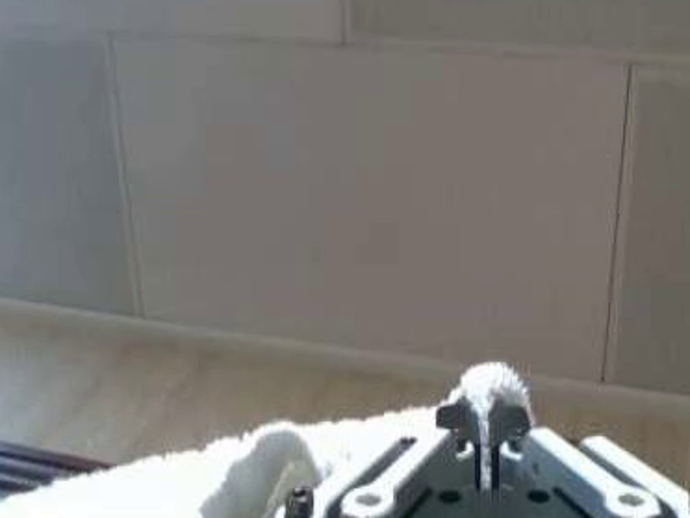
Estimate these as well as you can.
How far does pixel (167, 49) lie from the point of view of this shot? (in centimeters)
74.3 cm
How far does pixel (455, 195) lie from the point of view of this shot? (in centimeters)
66.2 cm
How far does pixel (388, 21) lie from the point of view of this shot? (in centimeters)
63.7 cm
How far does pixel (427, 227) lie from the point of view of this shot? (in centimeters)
68.4 cm
